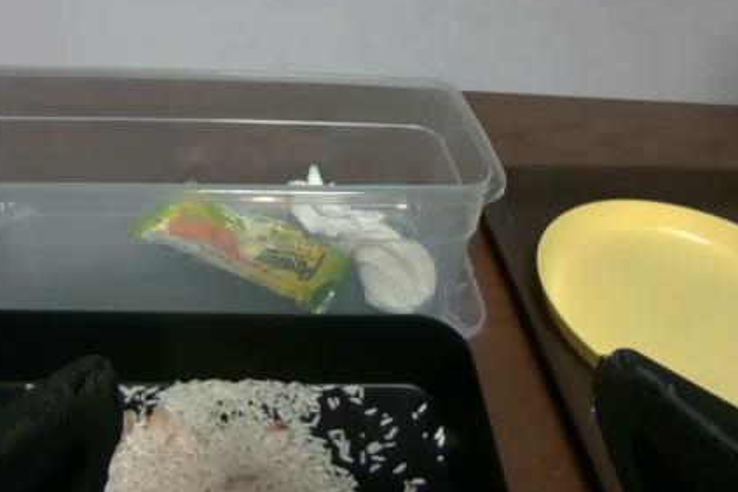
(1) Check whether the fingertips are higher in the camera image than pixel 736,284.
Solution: No.
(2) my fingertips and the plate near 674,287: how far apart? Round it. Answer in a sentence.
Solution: It's 33 centimeters.
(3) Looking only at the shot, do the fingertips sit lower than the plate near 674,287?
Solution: Yes.
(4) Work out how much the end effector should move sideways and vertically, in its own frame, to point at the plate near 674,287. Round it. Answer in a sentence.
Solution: The gripper should go 20 centimeters to the right and 14 centimeters down.
